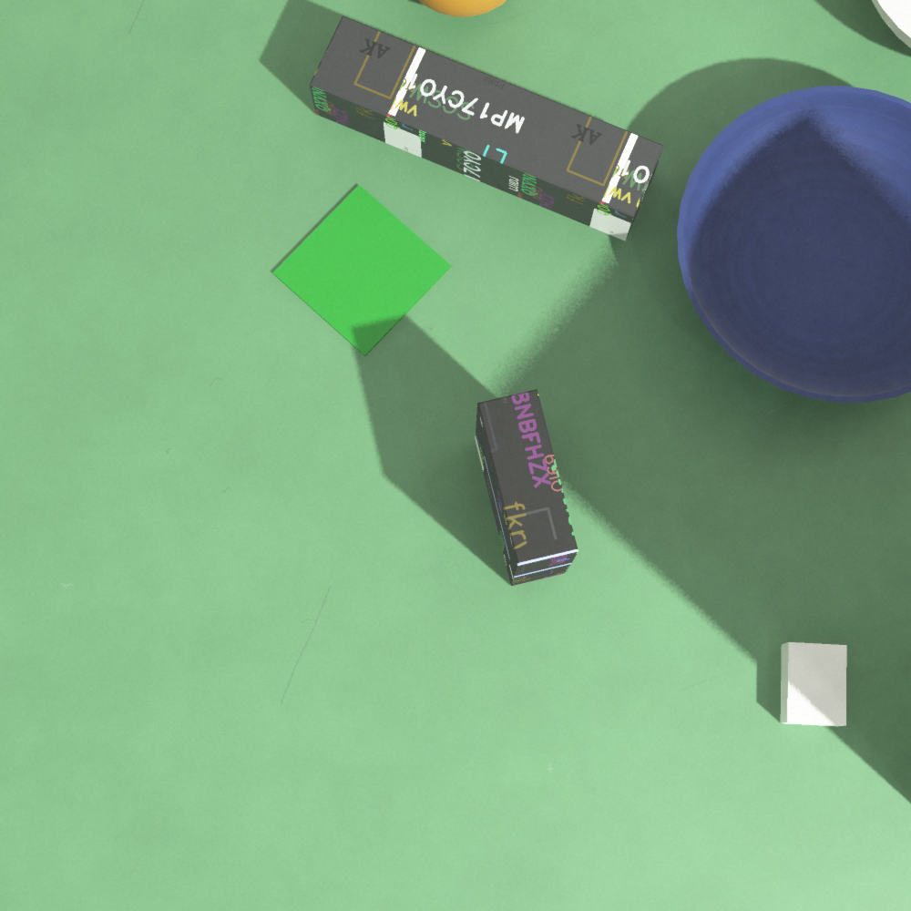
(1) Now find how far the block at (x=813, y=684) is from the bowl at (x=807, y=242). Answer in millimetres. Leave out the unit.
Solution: 231
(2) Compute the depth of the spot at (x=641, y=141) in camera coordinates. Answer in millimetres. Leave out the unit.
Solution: 810
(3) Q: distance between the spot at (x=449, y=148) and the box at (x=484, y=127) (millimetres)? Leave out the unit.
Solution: 21
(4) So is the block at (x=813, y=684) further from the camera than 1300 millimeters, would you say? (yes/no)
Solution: No.
